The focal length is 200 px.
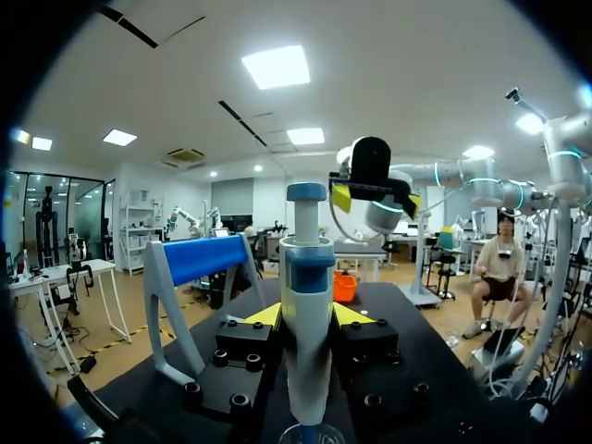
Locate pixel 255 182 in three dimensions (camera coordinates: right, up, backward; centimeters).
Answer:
(-149.9, 147.3, -564.4)

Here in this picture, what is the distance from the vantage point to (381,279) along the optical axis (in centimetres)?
344.9

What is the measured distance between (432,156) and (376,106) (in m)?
2.448

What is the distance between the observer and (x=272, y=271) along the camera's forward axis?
413.4cm

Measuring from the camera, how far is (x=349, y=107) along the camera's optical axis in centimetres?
227.6

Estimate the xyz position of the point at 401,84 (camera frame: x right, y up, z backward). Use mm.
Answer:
(1096, 1681, -1569)

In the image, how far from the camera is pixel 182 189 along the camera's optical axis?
15.790 ft

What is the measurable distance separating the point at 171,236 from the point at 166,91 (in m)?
4.026

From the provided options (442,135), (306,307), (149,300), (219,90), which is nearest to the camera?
(306,307)

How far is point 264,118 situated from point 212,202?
411.2 centimetres

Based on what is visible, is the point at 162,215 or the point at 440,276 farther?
the point at 162,215

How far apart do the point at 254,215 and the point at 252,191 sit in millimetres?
732

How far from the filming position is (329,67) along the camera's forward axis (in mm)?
1474

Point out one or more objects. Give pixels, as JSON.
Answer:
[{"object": "pipette", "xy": [307, 268]}]

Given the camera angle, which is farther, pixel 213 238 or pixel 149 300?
pixel 213 238

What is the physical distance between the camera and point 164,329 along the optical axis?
1.430 metres

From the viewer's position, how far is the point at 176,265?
0.837 ft

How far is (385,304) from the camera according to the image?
662mm
